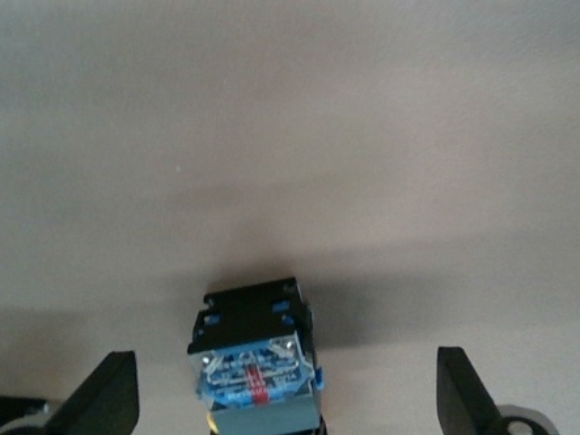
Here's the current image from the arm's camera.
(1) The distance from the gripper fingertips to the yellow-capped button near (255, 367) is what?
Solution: 0.016 metres
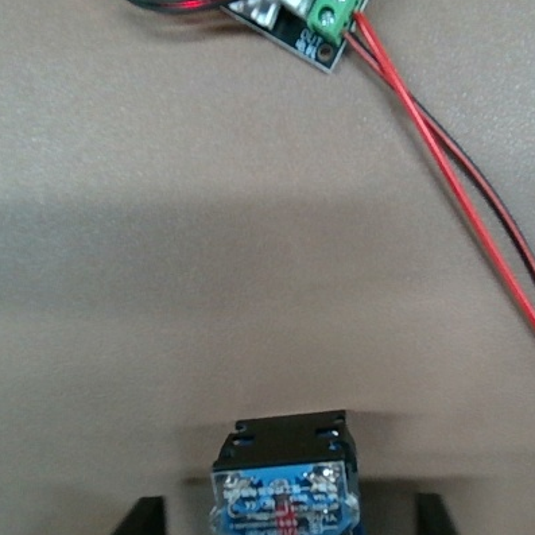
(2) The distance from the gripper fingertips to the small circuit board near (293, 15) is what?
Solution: 0.139 metres
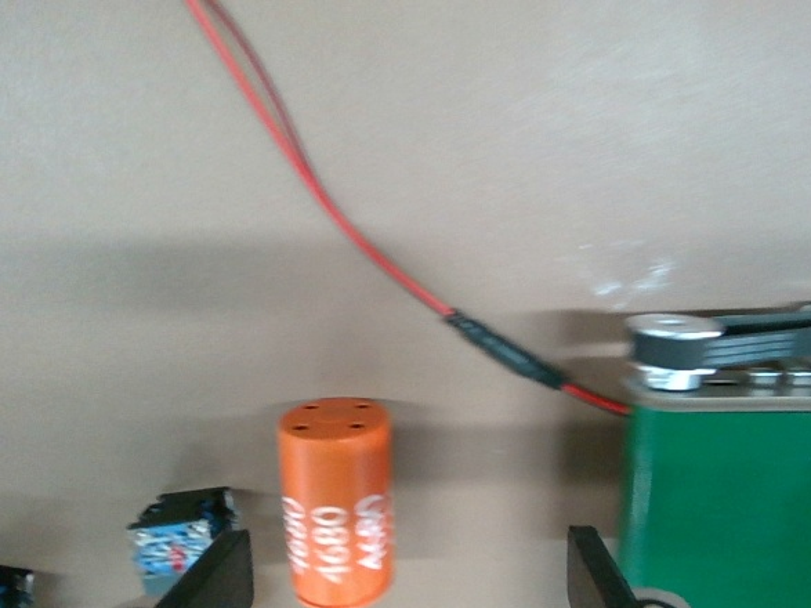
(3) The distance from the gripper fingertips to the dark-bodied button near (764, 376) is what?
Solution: 0.132 metres
